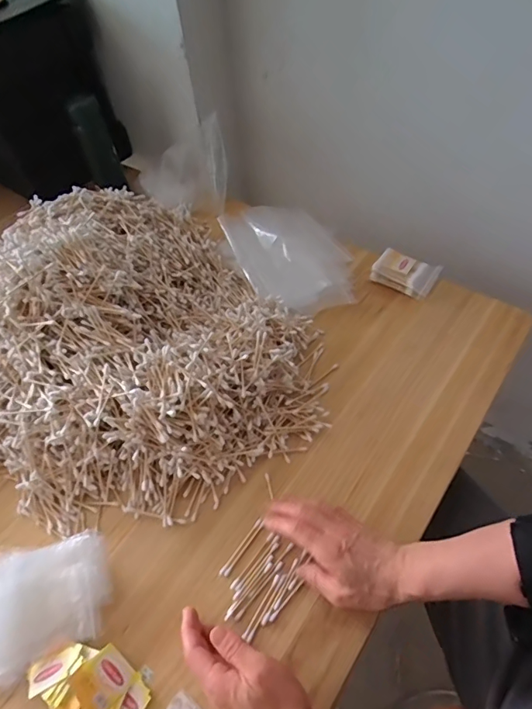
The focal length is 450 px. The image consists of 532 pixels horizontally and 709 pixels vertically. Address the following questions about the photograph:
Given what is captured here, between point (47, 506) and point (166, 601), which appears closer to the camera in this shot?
point (166, 601)

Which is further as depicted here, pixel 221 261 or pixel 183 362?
pixel 221 261

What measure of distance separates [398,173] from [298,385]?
37.3cm

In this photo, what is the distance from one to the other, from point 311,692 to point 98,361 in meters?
0.400

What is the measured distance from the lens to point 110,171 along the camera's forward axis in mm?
816

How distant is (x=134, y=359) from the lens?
1.740ft

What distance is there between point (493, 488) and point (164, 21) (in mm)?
1023

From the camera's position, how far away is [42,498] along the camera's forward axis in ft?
1.695

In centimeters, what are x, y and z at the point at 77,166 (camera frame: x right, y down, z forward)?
(-33.1, -33.0, 79.5)

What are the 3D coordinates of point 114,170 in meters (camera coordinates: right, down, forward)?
(-0.274, -0.332, 0.818)

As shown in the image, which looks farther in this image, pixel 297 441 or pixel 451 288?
pixel 451 288

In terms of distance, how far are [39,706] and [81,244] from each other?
49.7 centimetres

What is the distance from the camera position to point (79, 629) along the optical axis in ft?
1.419

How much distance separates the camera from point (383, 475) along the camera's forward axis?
1.698 feet

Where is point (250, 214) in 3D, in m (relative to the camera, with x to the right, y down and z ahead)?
(-0.024, -0.224, 0.726)

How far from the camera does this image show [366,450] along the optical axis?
0.533 m

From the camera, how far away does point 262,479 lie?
52.3 cm

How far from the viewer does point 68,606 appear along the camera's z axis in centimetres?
43.9

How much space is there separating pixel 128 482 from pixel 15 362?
0.201 meters

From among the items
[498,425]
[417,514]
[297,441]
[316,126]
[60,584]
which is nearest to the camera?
[60,584]

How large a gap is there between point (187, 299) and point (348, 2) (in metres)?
0.434

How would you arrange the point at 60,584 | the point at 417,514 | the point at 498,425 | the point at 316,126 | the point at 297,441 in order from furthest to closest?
1. the point at 498,425
2. the point at 316,126
3. the point at 297,441
4. the point at 417,514
5. the point at 60,584

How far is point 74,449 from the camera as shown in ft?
1.674
